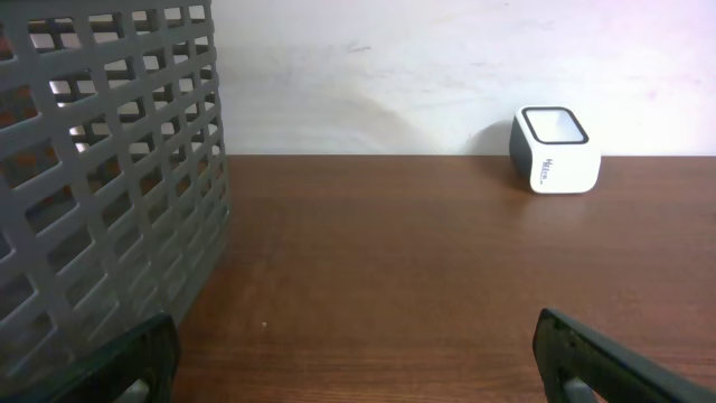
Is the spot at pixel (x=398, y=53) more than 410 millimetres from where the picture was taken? yes
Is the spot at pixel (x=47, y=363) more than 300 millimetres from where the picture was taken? no
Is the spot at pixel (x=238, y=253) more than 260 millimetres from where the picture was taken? yes
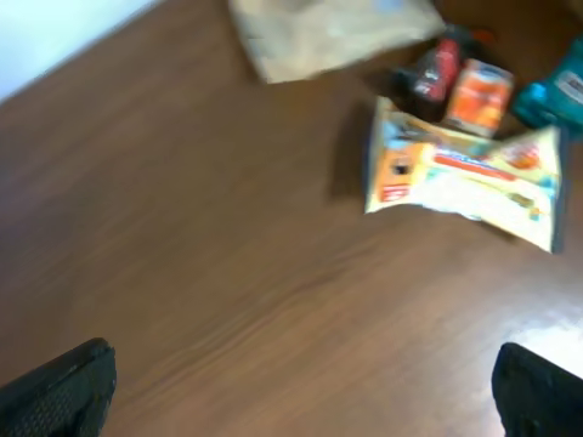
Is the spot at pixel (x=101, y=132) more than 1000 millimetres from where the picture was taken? no
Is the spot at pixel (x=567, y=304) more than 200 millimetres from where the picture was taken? yes
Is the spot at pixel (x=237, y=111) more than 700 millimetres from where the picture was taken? no
